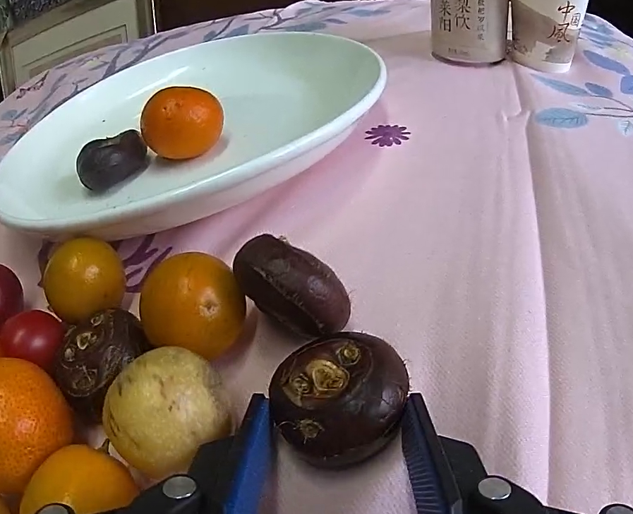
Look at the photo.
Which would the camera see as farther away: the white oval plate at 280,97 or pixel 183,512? the white oval plate at 280,97
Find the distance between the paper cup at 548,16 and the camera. 262 millimeters
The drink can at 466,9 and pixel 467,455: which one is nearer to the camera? pixel 467,455
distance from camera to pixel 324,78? 285 millimeters
